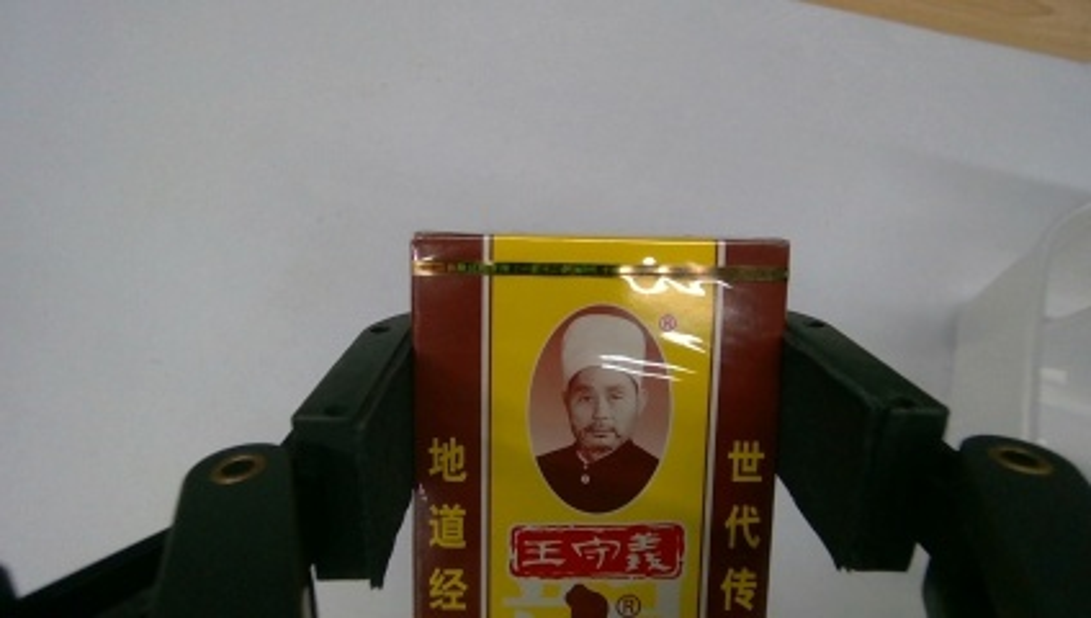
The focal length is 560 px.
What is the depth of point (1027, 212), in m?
0.21
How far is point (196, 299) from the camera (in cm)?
21.6
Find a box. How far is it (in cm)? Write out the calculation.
Location: (595, 341)
Endpoints: (418, 426), (775, 426)
Size in the image = 775 - 418 = 357 px
True size ≈ 5.5 cm
Distance = focal length * true size / size in the image = 560 * 5.5 / 357 = 8.6 cm
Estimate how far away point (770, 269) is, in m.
0.08
